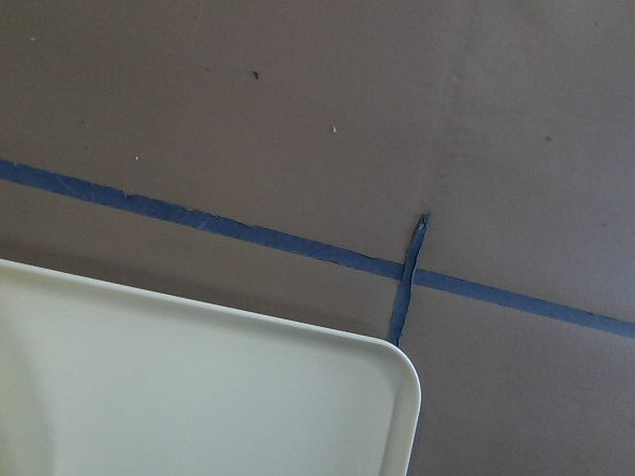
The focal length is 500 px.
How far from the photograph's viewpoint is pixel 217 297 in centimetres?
27.4

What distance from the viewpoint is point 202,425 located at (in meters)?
0.269

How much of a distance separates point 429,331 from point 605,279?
5.36 inches

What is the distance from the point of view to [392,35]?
12.02 inches

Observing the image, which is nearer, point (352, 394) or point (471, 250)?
point (352, 394)

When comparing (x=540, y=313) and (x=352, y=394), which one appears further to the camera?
(x=540, y=313)

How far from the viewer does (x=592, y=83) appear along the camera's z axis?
0.344 m

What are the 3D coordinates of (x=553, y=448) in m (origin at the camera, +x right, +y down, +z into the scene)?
(0.154, 0.138, 0.329)

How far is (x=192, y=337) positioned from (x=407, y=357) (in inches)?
4.78

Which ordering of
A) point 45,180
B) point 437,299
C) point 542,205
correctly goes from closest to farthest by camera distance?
point 45,180 < point 437,299 < point 542,205

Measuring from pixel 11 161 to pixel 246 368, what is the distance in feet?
0.527

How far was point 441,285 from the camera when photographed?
0.310m

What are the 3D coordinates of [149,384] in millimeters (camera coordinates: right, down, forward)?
(-88, 77, 262)

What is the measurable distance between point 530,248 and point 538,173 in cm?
5.0

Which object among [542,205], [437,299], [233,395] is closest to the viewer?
[233,395]

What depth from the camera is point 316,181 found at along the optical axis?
0.291m

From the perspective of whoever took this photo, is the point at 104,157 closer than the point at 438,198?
Yes

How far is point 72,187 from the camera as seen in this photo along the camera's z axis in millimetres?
256

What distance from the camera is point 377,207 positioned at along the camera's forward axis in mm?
300

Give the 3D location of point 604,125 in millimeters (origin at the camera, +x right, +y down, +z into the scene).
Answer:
(198, -77, 346)

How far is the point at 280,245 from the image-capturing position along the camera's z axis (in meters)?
0.284

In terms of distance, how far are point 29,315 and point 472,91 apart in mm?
283

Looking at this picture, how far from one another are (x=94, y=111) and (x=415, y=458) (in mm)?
267
